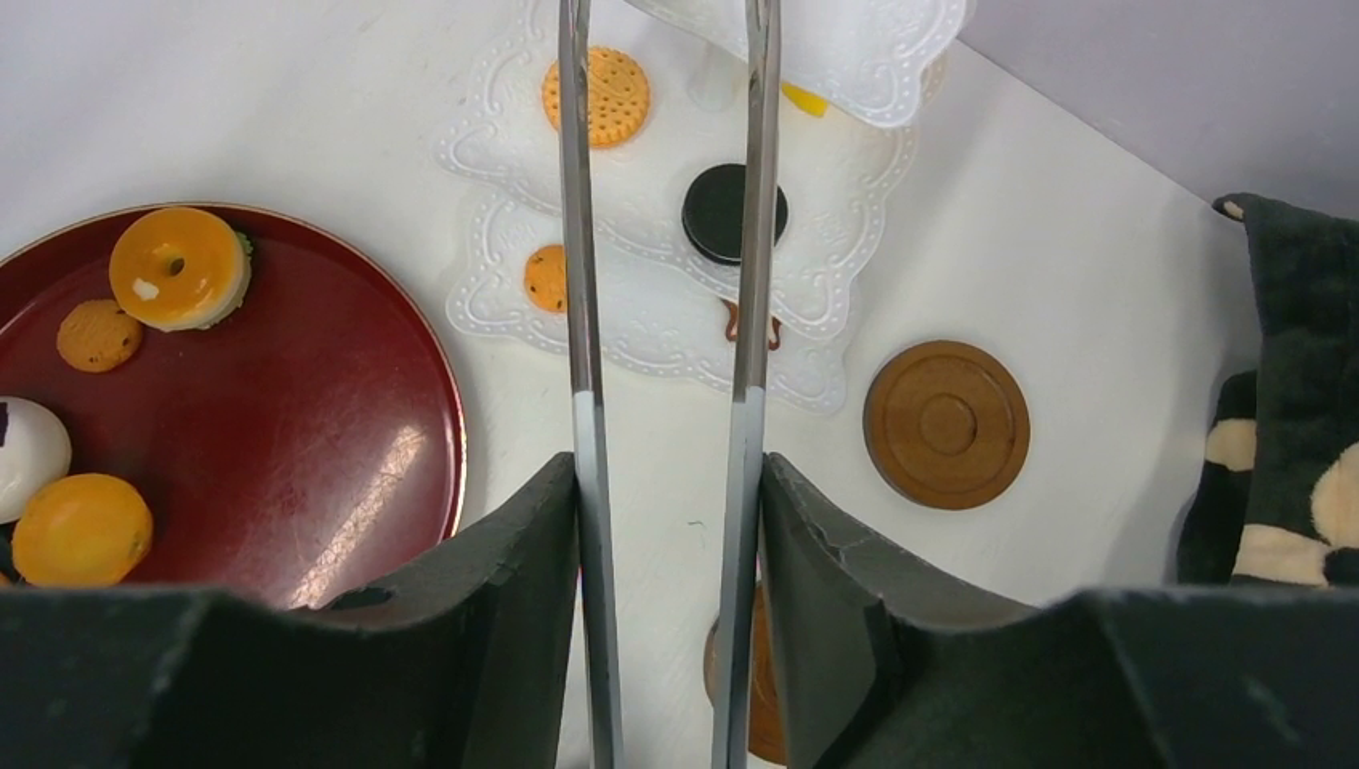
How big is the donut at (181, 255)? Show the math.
Real size ≈ 7.0 cm
Opposite edges: (179, 207), (179, 329)
Apparent size = 329 − 207 = 122 px
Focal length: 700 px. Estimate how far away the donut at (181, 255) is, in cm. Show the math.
Distance = focal length × real size / apparent size = 700 × 7.0 / 122 = 40.2 cm
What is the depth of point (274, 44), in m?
0.437
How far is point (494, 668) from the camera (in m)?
0.070
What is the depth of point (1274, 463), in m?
0.389
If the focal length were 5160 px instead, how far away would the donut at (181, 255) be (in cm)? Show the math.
Distance = focal length × real size / apparent size = 5160 × 7.0 / 122 = 296.1 cm
